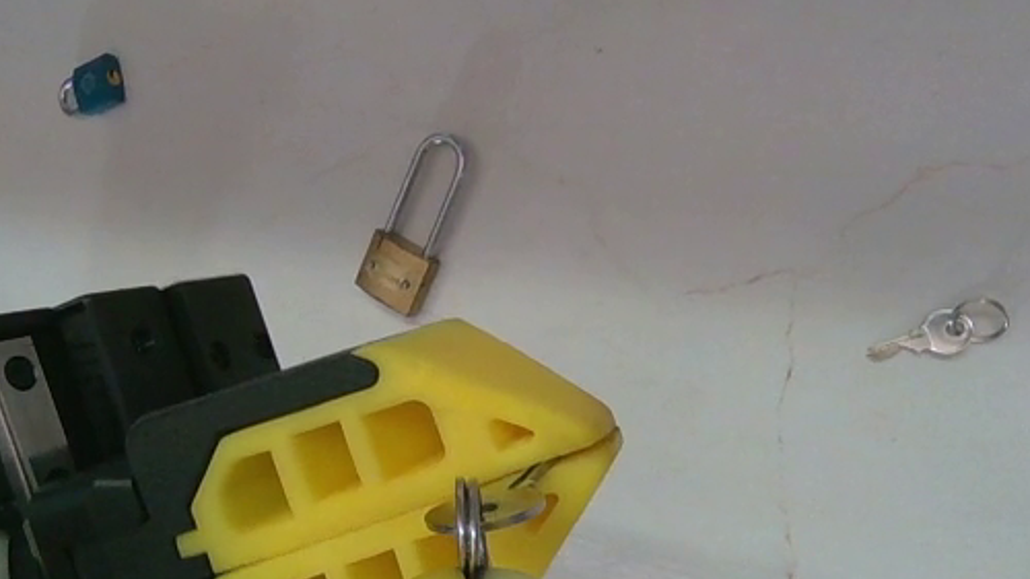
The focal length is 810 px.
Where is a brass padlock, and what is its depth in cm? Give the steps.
Location: (398, 268)
Edges: (383, 301), (457, 139)
Size in pixels = √((457 − 383)² + (301 − 139)²) = 178 px
Physical size ≈ 7.2 cm
Depth = focal length × physical size ÷ size in pixels = 810 × 7.2 ÷ 178 = 32.8 cm
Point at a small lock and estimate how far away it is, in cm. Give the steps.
Location: (95, 87)
Edges: (81, 64), (102, 111)
Size in pixels = √((102 − 81)² + (111 − 64)²) = 51 px
Physical size ≈ 2.6 cm
Depth = focal length × physical size ÷ size in pixels = 810 × 2.6 ÷ 51 = 41.3 cm
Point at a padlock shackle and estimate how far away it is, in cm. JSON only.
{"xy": [435, 141], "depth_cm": 32.8}
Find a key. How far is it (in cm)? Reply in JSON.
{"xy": [944, 336], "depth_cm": 25.3}
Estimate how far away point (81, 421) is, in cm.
14.6
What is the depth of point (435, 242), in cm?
33.4
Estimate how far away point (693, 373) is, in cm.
29.1
